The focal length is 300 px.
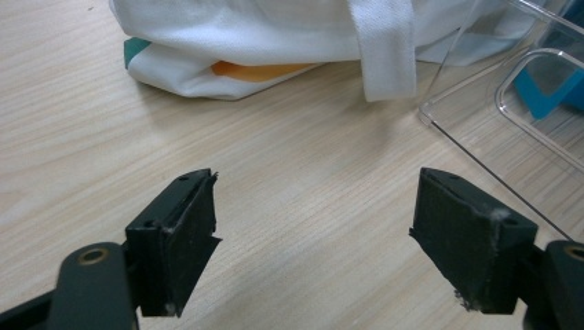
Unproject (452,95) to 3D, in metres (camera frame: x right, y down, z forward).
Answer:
(0.108, -0.047, 0.200)

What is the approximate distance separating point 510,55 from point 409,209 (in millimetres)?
164

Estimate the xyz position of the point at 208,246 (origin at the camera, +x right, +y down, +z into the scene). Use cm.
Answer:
(-2.5, 2.5, 9.0)

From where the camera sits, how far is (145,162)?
162mm

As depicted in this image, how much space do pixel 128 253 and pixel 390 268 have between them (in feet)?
0.361

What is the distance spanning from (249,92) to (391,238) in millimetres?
120

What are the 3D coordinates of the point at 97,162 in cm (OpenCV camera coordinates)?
(-10.5, -0.1, 16.0)

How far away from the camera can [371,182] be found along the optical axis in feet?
0.527

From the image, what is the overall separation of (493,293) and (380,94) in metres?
0.104

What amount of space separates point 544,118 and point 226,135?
20.2 centimetres

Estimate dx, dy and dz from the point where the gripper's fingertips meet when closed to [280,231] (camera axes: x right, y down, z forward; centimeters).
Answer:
(-1.5, 2.4, 3.0)

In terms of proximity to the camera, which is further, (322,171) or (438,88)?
(438,88)

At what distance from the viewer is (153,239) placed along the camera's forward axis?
0.064 metres

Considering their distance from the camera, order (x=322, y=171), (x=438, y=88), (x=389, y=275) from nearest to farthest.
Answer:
(x=389, y=275), (x=322, y=171), (x=438, y=88)

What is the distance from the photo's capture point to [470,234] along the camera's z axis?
0.233ft

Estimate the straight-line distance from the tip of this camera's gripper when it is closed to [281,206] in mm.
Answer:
42

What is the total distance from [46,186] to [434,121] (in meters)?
0.220

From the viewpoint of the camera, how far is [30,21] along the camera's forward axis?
0.746ft

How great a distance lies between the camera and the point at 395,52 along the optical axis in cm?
13.2

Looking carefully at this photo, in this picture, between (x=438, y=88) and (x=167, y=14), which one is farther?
(x=438, y=88)

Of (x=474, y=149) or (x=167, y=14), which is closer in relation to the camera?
(x=167, y=14)

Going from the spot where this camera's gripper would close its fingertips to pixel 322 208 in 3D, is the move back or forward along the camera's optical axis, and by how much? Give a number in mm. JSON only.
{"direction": "forward", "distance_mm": 37}

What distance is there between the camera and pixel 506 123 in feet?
0.618

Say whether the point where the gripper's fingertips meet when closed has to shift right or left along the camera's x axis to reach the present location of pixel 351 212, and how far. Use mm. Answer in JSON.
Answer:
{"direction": "right", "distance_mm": 20}

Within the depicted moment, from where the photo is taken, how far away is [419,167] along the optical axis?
16.8cm

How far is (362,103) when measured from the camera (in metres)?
0.193

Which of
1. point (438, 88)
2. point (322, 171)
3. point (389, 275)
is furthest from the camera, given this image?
point (438, 88)
